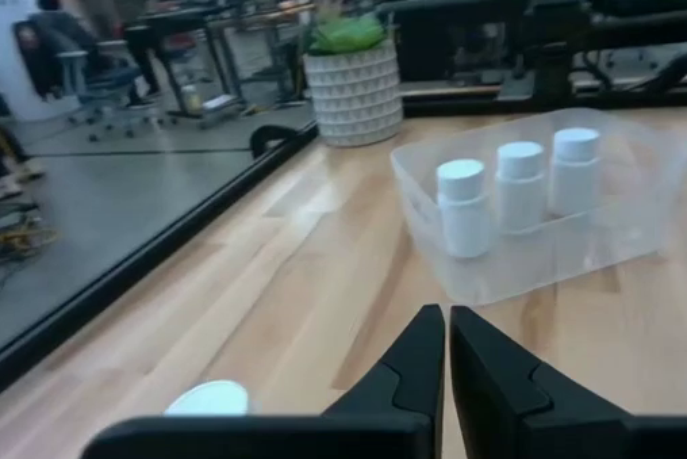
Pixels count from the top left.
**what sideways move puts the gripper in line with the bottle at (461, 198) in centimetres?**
right 2.7

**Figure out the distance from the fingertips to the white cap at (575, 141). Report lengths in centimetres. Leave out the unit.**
30.1

